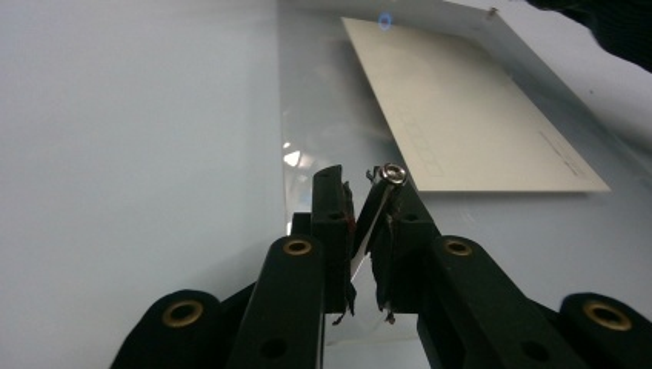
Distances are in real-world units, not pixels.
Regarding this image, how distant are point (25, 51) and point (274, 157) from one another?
0.608ft

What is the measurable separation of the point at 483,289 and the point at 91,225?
0.156 m

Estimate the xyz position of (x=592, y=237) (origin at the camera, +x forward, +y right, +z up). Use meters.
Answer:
(0.191, 0.154, -0.030)

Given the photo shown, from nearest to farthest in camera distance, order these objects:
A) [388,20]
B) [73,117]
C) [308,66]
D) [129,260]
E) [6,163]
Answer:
[129,260]
[6,163]
[73,117]
[308,66]
[388,20]

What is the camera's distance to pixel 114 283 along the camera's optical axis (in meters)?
0.130

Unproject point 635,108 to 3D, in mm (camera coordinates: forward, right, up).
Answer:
(315, 294, 73)

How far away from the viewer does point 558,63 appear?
1.177 ft

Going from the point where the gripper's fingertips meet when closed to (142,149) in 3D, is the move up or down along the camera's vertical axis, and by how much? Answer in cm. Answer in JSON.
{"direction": "up", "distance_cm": 2.6}

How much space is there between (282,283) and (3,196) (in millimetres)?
159

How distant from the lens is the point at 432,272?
7.1 centimetres

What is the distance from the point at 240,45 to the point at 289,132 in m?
0.112

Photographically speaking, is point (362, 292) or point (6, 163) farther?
point (6, 163)

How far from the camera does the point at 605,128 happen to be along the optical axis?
280mm

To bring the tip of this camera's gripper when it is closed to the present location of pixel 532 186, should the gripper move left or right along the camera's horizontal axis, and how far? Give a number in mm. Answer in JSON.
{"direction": "right", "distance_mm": 116}

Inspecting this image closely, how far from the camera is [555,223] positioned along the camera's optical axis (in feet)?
0.636

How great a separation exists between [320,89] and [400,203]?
0.178m

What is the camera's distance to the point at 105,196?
155 millimetres

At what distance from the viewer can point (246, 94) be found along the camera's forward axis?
0.227 meters

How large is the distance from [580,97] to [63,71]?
420 millimetres

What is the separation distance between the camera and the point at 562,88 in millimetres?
319

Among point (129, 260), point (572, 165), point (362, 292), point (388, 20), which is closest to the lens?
point (362, 292)

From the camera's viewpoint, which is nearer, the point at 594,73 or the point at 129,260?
the point at 129,260

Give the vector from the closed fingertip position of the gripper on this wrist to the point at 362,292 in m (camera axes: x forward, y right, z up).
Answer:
(0.002, 0.003, -0.030)

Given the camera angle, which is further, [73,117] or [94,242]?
[73,117]

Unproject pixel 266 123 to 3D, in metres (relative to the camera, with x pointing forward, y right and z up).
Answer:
(0.210, -0.037, 0.038)

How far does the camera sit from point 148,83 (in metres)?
0.217

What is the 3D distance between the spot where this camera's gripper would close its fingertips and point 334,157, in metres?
0.089
